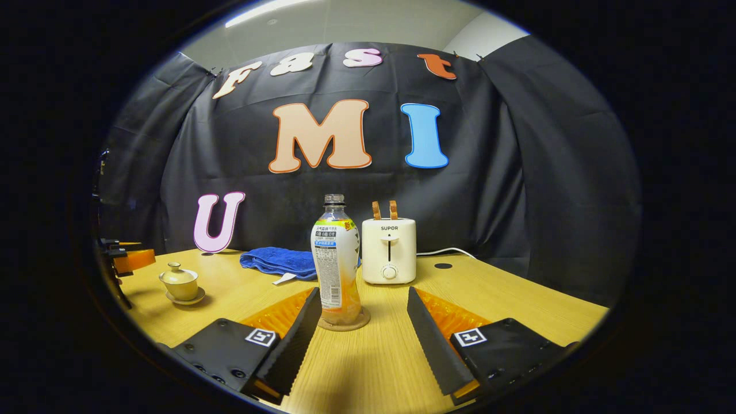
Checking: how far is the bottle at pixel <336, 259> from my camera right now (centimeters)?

20.8 cm

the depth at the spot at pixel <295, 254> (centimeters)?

59.4 cm

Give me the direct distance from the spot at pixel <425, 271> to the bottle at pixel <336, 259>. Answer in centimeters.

35.9 cm

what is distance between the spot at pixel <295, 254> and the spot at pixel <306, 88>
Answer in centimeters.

79.0 cm

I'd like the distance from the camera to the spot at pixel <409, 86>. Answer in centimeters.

60.3 cm

